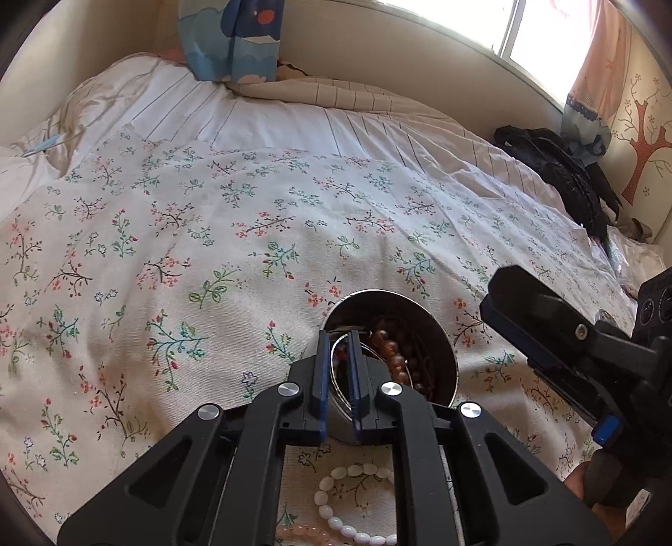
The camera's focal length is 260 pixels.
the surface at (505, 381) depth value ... 17.5 cm
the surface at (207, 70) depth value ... 49.3 cm
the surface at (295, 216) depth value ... 25.2 cm
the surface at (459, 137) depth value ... 60.2 cm
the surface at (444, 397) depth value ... 14.3 cm
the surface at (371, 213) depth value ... 29.6 cm
